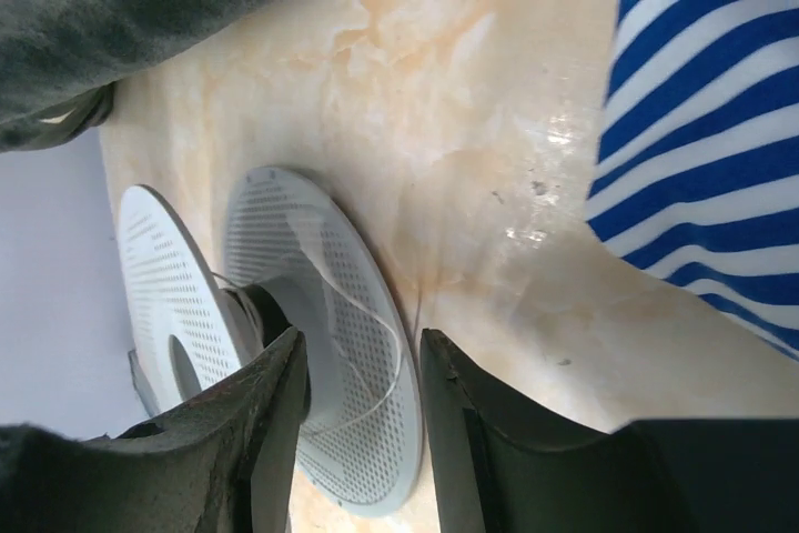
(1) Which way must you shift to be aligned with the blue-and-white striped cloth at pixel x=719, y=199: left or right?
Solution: I'm going with right.
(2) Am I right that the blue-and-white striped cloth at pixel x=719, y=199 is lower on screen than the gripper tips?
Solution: No.
